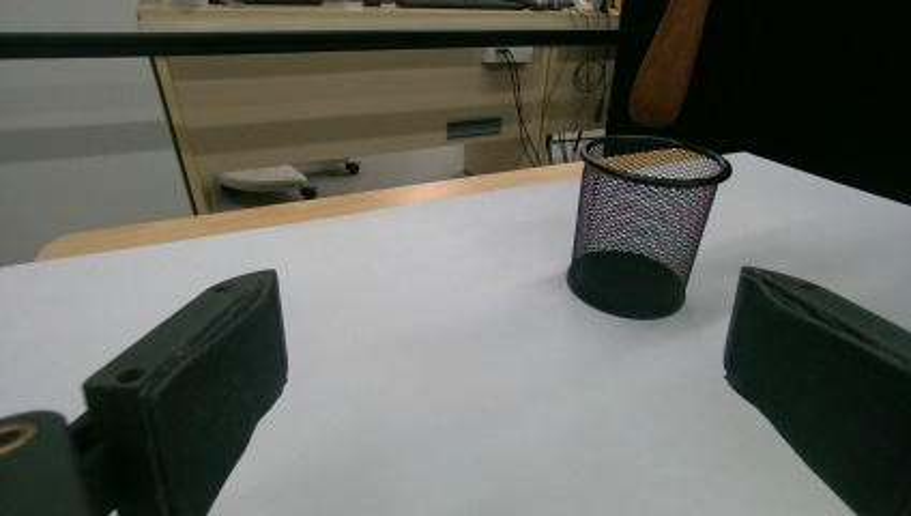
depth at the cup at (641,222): 11in
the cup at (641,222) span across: 3in
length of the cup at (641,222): 5in
